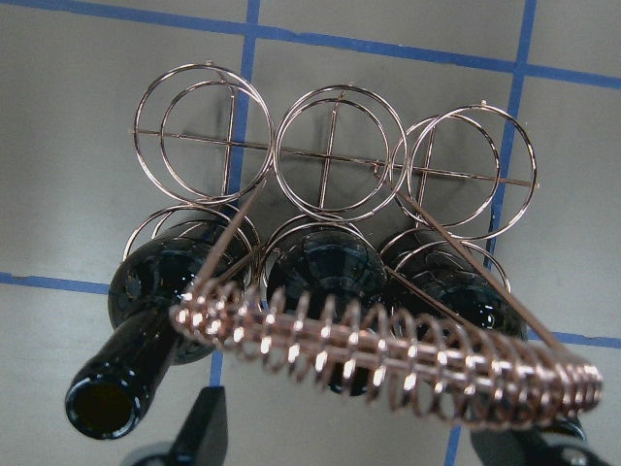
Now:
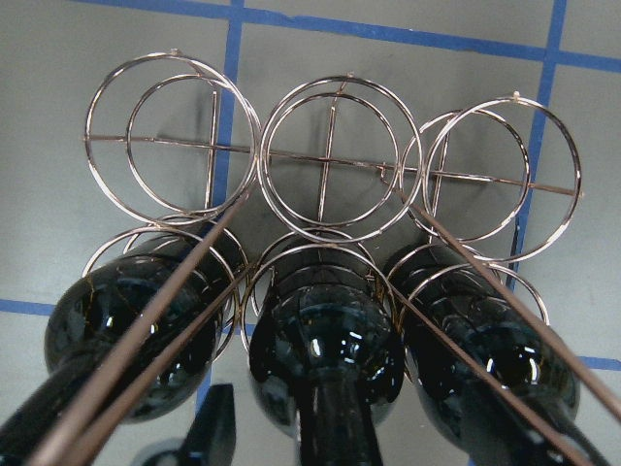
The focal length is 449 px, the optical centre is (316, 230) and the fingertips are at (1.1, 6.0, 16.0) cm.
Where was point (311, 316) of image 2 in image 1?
[318, 254]
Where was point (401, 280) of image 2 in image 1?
[391, 258]
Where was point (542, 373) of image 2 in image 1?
[497, 321]
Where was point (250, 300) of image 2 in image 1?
[262, 276]
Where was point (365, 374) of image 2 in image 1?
[364, 296]
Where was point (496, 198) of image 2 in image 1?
[473, 191]
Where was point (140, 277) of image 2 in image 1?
[180, 249]
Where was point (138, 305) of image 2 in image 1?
[180, 270]
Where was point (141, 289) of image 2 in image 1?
[182, 258]
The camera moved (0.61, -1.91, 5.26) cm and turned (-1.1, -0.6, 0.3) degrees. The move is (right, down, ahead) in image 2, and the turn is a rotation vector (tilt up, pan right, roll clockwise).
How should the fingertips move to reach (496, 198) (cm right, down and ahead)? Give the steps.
In image 1: (473, 191)
Lens distortion: small, but the parallax is too slight for a reliable depth
Depth ≈ 35.2 cm
Right of the camera = (x − centre x) × depth ÷ focal length = (496 − 316) × 35.2 ÷ 449 = 14.1 cm
Down from the camera = (y − centre y) × depth ÷ focal length = (198 − 230) × 35.2 ÷ 449 = -2.5 cm
Offset = (right, down, depth) − fingertips = (14.1, -2.5, 35.2) − (1.1, 6.0, 16.0) = (13.0, -8.5, 19.2) cm
Would the fingertips close on that exact spot? no
